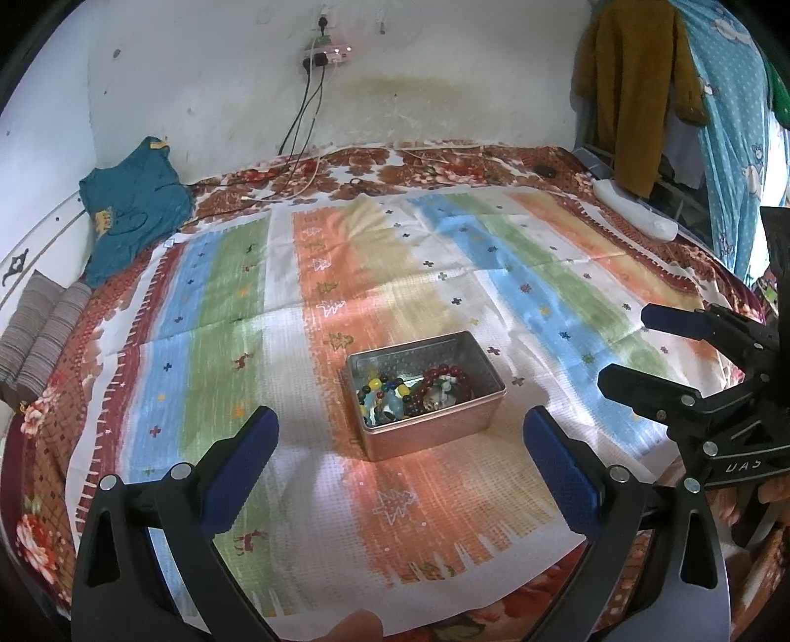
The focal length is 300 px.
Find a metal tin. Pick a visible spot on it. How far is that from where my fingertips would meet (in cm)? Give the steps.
Where the fingertips would meet: at (400, 405), depth ≈ 13.1 cm
Metal tin: at (435, 429), depth ≈ 27.2 cm
Ahead = object depth - fingertip depth = 27.2 - 13.1 = 14.1 cm
Right of the fingertips ≈ 3.3 cm
Down from the fingertips ≈ 6.3 cm
Distance = √(ahead² + right² + down²) = √(14.1² + 3.3² + 6.3²) = 15.8 cm
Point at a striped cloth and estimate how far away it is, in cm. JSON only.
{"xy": [237, 316], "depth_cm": 42.9}
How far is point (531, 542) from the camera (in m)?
0.204
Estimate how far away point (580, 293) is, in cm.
50.0
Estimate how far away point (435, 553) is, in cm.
20.5
